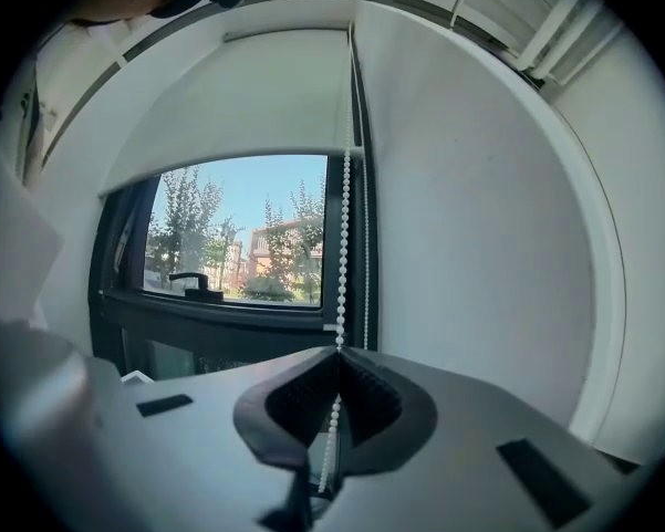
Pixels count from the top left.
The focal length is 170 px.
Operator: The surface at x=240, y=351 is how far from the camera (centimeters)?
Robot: I'd say 26.1 centimeters.
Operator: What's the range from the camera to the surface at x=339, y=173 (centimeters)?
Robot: I'd say 30.1 centimeters.
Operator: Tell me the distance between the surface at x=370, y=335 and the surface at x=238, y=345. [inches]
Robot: I get 9.0 inches.
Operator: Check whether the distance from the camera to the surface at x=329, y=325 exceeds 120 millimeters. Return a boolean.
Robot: true
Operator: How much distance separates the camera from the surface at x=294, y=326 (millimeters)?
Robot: I'd say 259 millimeters.
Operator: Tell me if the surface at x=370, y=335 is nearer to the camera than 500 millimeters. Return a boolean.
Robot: true
